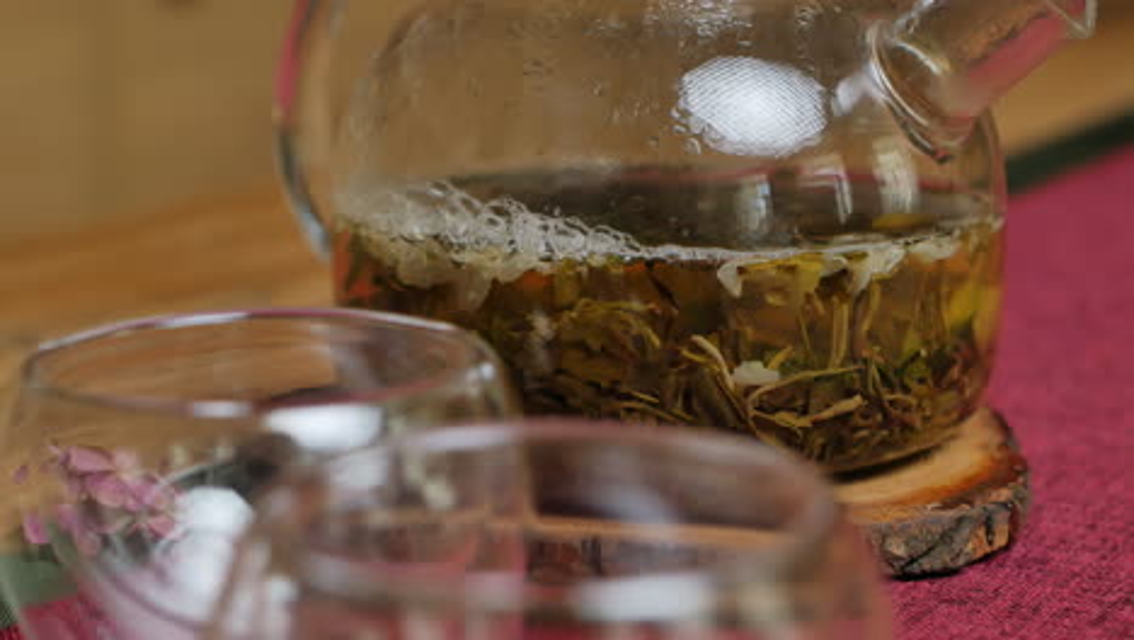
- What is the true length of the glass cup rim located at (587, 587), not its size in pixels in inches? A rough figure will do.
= 3
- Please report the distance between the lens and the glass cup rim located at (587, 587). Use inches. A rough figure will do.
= 11
